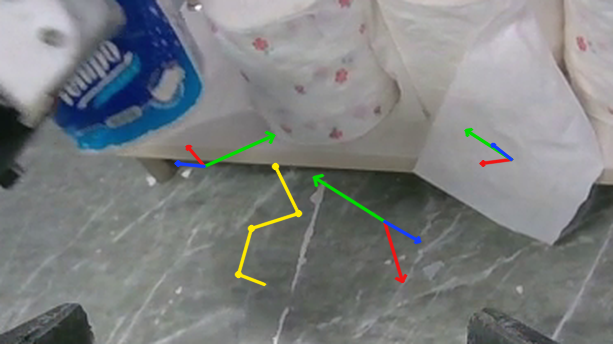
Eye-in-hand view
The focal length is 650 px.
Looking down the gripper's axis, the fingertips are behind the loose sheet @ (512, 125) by 19.9 centimetres.
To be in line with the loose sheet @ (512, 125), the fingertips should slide 12.0 centimetres right.
